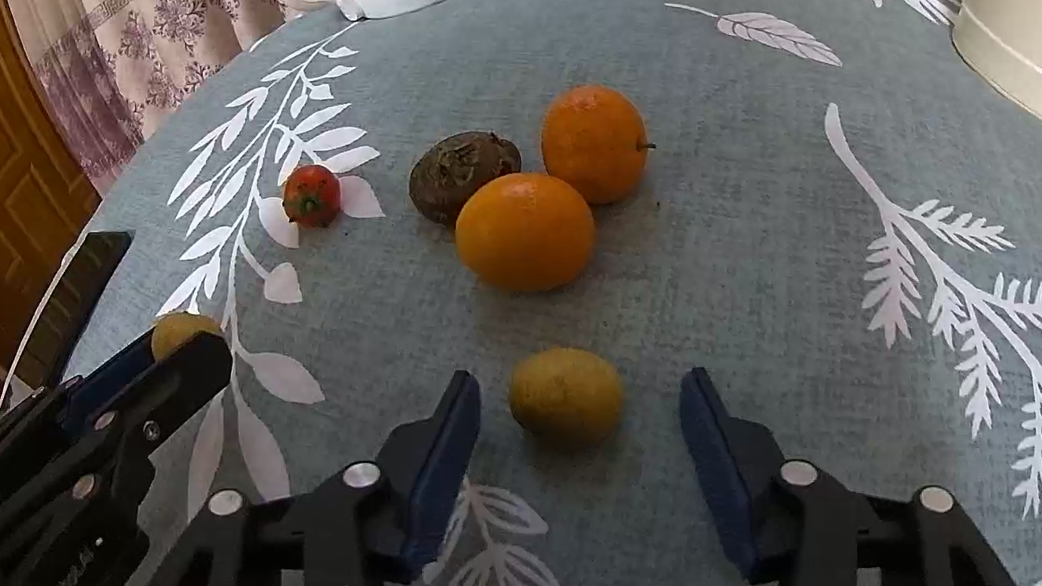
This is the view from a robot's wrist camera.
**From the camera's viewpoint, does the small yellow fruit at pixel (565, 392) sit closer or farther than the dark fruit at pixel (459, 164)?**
Closer.

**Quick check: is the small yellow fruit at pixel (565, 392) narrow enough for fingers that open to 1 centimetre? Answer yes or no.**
No.

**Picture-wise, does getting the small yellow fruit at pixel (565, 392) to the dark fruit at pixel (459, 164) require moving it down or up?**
Up.

